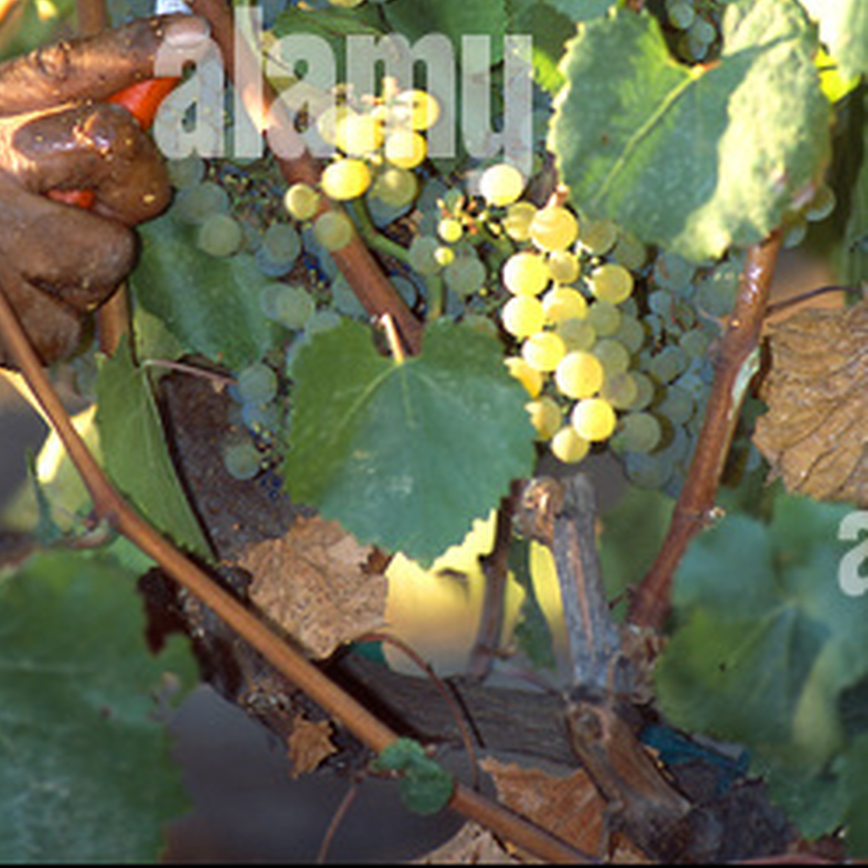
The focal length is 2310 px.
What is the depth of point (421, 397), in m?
0.78
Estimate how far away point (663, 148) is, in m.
0.75
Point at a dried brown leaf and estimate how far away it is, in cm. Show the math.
Pixel: (561, 810)
Edges: (484, 761), (649, 859)
Span in the image = √((649 − 484)² + (859 − 761)²) = 192 px
True span ≈ 7.0 cm
Depth = focal length × true span ÷ span in the image = 2310 × 7.0 ÷ 192 = 84.2 cm
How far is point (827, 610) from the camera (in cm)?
72.4
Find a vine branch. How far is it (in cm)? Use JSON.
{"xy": [218, 12], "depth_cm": 83.5}
